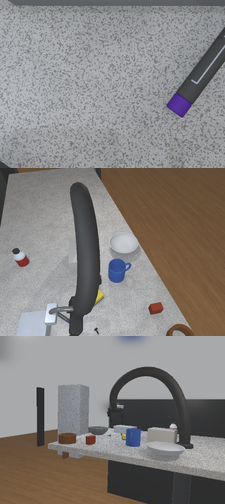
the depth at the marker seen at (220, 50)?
193 mm.
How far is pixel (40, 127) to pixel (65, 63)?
55 mm.
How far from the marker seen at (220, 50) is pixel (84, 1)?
109 mm.
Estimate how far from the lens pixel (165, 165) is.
210 mm.
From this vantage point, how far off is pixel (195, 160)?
209 mm.
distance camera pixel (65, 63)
214 mm.
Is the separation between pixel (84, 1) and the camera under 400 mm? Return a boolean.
True
